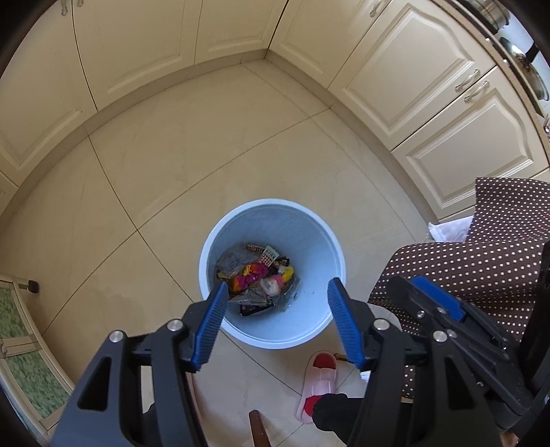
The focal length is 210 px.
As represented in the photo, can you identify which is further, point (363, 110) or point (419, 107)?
point (363, 110)

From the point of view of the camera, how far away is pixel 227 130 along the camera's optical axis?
67.2cm

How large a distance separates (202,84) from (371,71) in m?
0.696

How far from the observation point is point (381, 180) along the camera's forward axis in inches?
33.31

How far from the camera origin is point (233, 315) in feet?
1.566

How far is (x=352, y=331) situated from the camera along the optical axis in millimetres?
76

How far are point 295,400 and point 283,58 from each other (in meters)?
1.430

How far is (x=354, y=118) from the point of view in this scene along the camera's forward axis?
2.720 feet

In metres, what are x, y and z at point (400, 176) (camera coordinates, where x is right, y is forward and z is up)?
(0.577, 0.846, 0.251)

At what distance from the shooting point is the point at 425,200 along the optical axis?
0.809 meters

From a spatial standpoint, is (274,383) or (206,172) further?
(206,172)

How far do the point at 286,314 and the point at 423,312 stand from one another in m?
0.380

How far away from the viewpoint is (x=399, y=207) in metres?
0.839

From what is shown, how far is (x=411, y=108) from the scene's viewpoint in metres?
0.591

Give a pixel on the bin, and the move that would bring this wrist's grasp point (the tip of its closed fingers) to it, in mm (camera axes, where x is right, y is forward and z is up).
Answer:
[220, 237], offset (-91, 203, 22)

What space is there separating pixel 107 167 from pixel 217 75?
618mm

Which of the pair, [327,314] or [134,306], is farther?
[134,306]

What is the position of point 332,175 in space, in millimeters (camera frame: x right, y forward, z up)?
(205, 753, 201)
